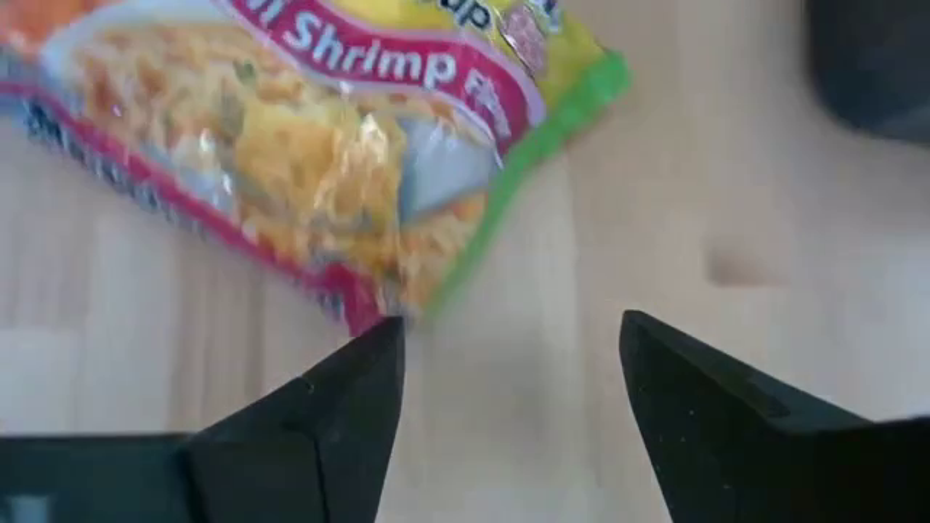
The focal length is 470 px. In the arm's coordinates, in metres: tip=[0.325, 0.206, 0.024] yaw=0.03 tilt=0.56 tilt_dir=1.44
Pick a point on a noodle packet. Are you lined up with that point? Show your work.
Noodle packet: at (327, 128)
Going straight down, the gripper lands at: (488, 345)
Gap right in the picture ≈ -0.045 m
Gap up in the picture ≈ 0.054 m
Picture right, in the arm's axes = (cos(yaw), sin(yaw)) = (cos(0.03), sin(0.03)) = (1.000, 0.030)
Picture up, in the arm's axes = (-sin(yaw), cos(yaw)) = (-0.030, 1.000)
Move = gap right × picture right + gap up × picture up = -0.045 × (1.000, 0.030) + 0.054 × (-0.030, 1.000) = (-0.047, 0.053) m
Goal = tip + move = (0.325, 0.206) + (-0.047, 0.053) = (0.278, 0.259) m
Distance to move = √((-0.047)² + 0.053²) = 0.071 m
Lined up (within 0.02 m)? 0.071 ≥ 0.02, so no
